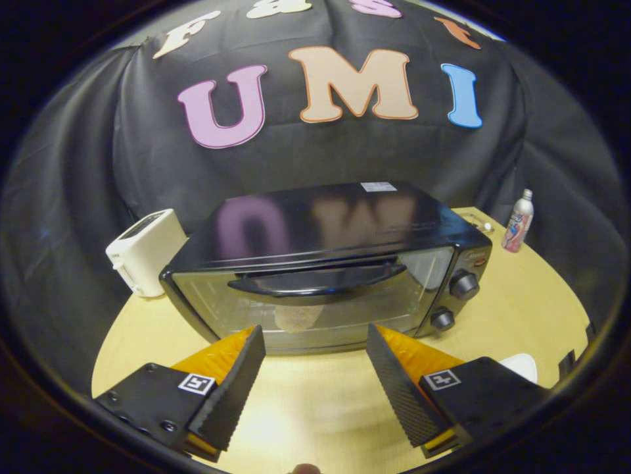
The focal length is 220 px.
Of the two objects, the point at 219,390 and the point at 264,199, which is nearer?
the point at 219,390

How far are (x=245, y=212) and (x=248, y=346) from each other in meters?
0.200

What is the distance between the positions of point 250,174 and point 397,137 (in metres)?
0.455

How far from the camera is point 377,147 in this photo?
1.831ft

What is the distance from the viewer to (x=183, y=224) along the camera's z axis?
2.208 ft

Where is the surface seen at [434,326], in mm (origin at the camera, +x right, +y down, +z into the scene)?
(151, 130, 222)

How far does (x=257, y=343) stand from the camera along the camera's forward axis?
123 millimetres

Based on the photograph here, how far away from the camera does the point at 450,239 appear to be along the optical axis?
16.6 cm

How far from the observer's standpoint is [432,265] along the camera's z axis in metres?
0.173

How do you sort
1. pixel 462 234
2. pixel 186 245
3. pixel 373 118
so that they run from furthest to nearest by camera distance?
1. pixel 373 118
2. pixel 186 245
3. pixel 462 234

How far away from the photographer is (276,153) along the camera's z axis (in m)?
0.564

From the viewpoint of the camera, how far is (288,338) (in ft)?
0.744

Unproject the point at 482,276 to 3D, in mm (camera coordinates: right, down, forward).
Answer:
(364, 95, 357)

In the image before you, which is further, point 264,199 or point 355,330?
point 264,199

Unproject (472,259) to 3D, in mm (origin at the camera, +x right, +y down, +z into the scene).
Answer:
(152, 23, 167)

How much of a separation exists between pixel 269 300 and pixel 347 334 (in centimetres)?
13.0

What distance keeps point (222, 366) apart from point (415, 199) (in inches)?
11.24

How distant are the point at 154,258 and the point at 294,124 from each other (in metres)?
0.518

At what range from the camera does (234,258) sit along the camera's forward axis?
172 millimetres

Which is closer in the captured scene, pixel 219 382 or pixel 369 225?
pixel 219 382

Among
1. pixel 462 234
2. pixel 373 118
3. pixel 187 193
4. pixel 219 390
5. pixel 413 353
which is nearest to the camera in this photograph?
pixel 219 390

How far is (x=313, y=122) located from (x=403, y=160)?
0.966 feet

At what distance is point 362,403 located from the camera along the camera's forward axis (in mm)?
178
